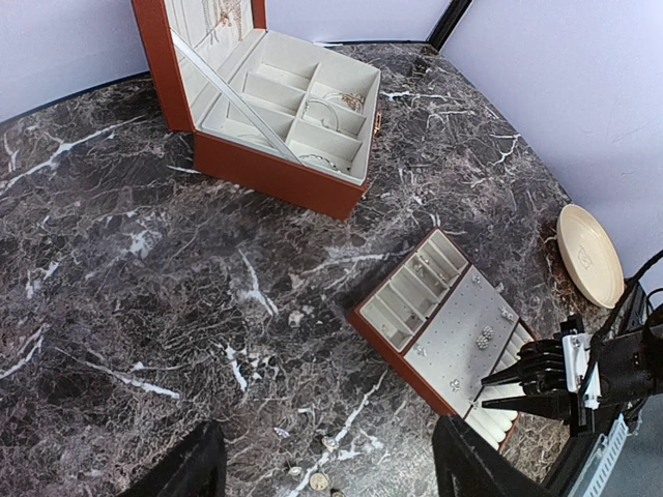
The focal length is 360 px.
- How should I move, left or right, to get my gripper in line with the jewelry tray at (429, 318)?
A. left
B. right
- B.
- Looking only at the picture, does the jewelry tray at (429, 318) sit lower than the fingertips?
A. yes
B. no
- B.
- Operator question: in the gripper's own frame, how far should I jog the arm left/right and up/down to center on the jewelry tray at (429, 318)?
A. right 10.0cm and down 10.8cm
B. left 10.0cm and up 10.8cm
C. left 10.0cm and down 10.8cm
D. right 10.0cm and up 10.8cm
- A.
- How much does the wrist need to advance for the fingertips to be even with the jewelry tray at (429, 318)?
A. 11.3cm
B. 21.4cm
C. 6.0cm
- B.
